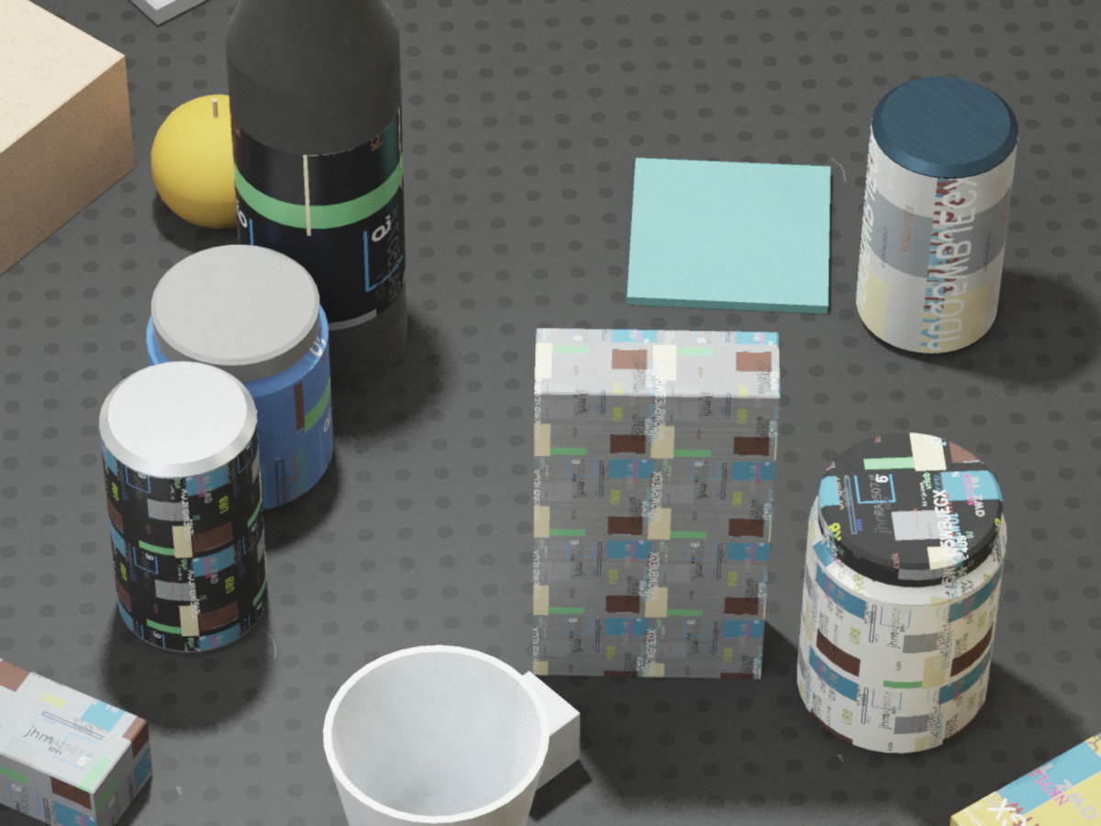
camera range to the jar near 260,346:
1.8 m.
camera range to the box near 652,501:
1.7 m.
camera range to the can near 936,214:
1.9 m.
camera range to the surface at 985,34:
2.1 m.
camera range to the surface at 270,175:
1.9 m.
